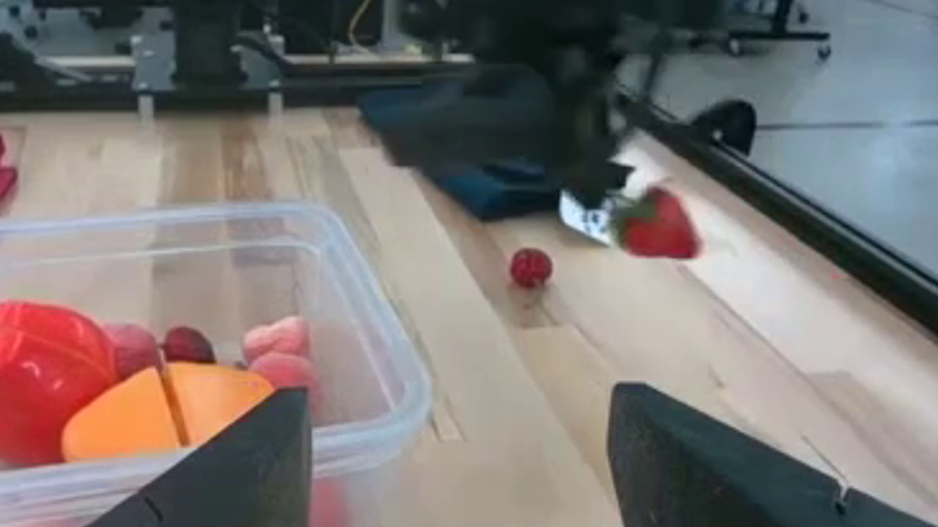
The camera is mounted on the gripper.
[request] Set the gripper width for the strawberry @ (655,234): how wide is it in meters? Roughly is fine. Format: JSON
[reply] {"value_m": 0.03}
